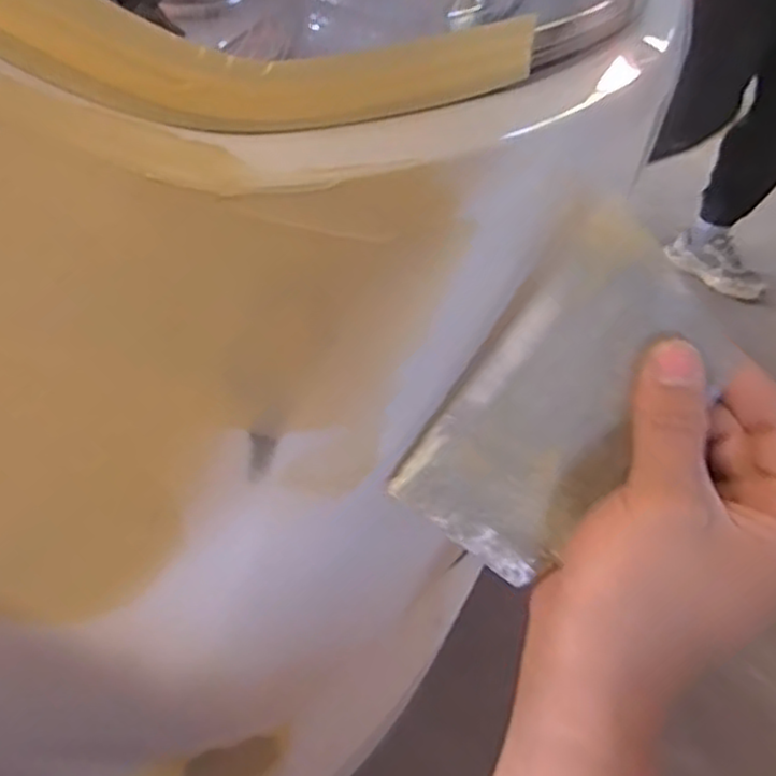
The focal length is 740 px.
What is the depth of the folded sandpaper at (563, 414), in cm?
29.1
